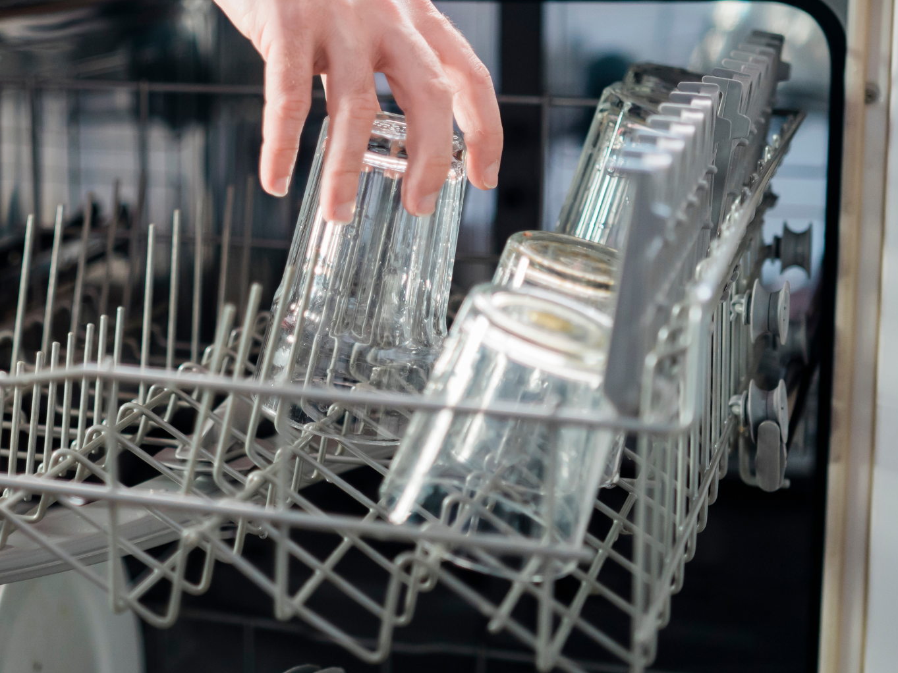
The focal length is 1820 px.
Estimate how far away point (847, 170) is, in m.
0.824
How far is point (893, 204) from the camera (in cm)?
80.3
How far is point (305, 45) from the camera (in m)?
0.676
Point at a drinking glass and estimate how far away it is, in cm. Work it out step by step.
Position in the image: (367, 289)
Endpoints: (330, 434), (404, 120)
Apparent span = √((404 − 330)² + (434 − 120)²) = 323 px
True span ≈ 13.1 cm
Distance = focal length × true span ÷ apparent span = 1820 × 13.1 ÷ 323 = 73.8 cm
